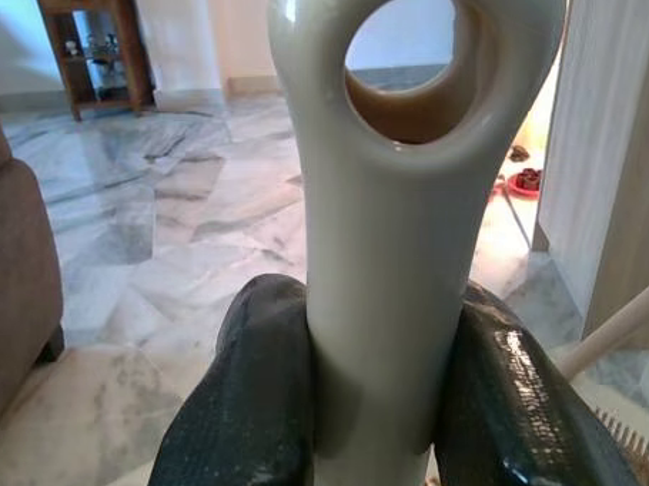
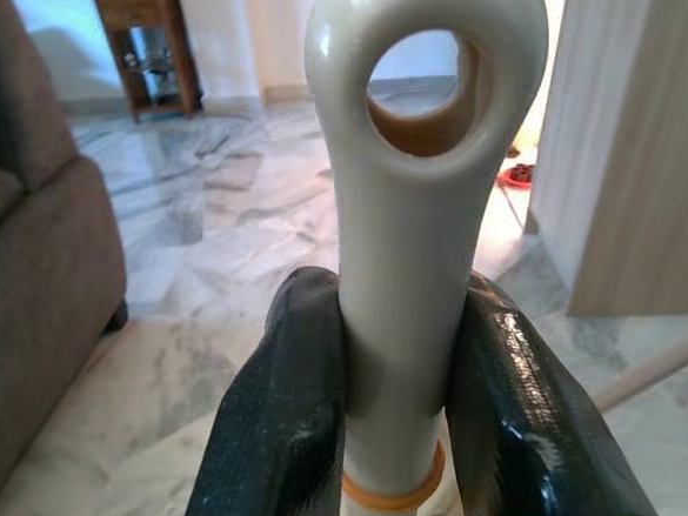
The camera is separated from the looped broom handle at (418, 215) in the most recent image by 63 millimeters.
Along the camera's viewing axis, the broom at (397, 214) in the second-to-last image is 63 millimeters out.
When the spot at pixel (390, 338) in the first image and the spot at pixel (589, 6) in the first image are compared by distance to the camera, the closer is the spot at pixel (390, 338) in the first image.
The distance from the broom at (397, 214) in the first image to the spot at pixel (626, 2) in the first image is 1128 millimeters.
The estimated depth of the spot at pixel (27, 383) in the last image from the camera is 869 millimeters.
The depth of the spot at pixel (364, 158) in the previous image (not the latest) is 62 millimeters.
